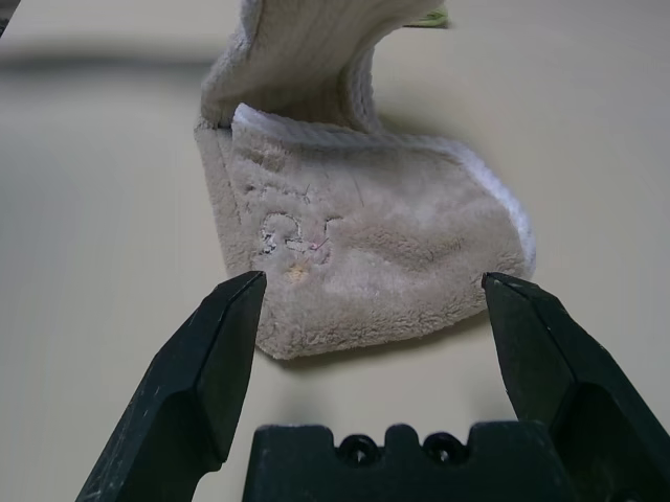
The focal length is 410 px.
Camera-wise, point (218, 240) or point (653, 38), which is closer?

point (218, 240)

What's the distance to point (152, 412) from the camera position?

0.070 m

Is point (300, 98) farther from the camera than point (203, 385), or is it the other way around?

point (300, 98)

